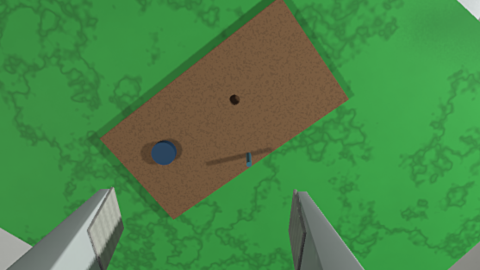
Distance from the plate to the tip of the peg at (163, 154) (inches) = 0.3
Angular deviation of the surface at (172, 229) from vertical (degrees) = 90
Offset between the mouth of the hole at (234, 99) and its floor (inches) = 0.3
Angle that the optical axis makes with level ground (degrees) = 72
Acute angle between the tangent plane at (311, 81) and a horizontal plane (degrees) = 0
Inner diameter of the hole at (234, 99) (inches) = 0.4
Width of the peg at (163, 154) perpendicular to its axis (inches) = 0.8
